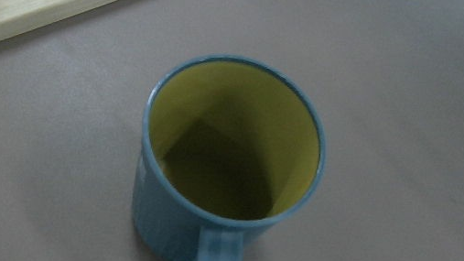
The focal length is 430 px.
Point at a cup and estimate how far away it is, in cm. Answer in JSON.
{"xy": [231, 162], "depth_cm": 27.2}
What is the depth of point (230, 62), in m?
0.20
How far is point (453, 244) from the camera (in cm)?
29.6
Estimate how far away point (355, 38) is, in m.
0.37
